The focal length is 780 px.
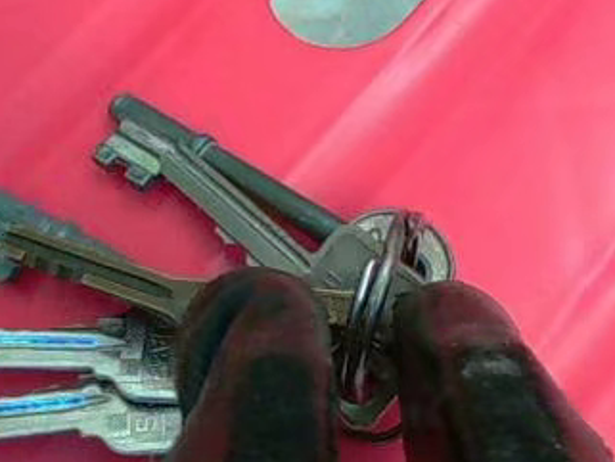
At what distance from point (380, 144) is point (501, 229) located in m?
0.025

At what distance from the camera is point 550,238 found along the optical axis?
0.402 feet

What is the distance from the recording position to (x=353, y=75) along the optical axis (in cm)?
13.8

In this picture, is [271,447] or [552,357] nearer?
[271,447]

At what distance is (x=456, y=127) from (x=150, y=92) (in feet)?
0.179

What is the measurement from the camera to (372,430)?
11.8cm

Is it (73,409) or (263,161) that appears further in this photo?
(263,161)

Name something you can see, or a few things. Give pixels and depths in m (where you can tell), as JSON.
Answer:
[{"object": "keys", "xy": [142, 326], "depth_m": 0.116}, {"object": "key ring", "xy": [376, 300]}]

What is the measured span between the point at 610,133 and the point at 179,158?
72 mm

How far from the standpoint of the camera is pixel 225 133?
136 millimetres

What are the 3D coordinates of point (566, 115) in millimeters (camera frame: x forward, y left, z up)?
(131, -44, 20)

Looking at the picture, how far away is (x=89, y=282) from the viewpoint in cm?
11.7

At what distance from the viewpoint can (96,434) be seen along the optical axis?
109mm

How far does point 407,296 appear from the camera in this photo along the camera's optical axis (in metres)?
0.099

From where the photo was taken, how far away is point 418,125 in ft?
0.439

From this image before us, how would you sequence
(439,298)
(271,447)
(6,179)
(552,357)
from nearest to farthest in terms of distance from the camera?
(271,447) → (439,298) → (552,357) → (6,179)

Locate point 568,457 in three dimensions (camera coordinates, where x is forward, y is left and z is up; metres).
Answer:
(0.060, -0.021, -0.018)
